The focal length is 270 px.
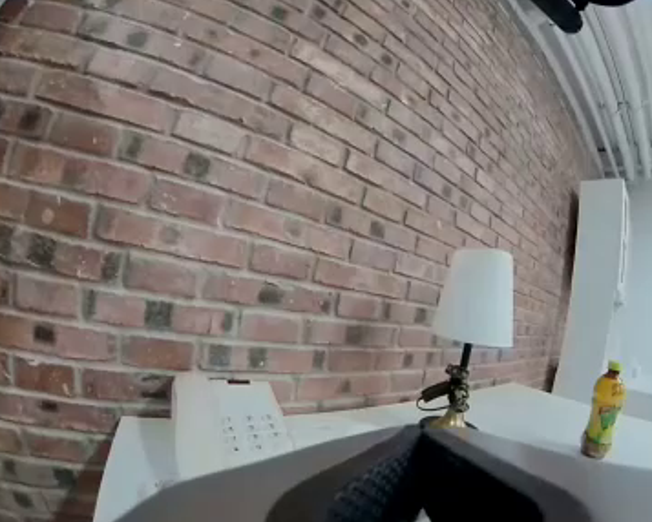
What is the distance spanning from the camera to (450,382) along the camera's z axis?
1.488 feet

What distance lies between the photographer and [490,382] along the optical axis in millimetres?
852

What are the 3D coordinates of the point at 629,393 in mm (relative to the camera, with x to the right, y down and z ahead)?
(1540, 697, 758)

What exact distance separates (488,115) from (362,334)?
0.866m

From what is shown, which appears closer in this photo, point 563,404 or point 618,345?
point 563,404

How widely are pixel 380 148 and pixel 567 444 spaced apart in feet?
2.684

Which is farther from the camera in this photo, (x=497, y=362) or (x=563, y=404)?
(x=497, y=362)

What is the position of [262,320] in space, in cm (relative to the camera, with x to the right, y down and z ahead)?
(-11.6, 10.3, 50.5)

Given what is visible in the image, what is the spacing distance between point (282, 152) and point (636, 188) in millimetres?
3308

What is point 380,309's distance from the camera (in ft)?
2.029

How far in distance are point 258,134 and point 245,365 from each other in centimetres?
40.4

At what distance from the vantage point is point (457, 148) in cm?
73.6

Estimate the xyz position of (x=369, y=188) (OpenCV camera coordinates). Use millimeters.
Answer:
(90, -159, 602)

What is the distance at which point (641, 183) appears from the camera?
1.552 m

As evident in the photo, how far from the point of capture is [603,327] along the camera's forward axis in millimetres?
950

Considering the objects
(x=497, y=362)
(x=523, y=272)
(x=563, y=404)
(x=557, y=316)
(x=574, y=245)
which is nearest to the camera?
(x=563, y=404)

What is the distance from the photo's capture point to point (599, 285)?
1.008m

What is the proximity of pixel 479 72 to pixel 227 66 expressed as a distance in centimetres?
83.5

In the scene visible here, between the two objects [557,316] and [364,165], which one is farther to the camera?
[557,316]

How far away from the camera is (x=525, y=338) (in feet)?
3.230

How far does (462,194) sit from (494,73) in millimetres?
582

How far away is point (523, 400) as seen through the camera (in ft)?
2.208

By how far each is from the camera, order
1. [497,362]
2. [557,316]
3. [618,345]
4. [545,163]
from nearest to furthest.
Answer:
[497,362] → [545,163] → [557,316] → [618,345]
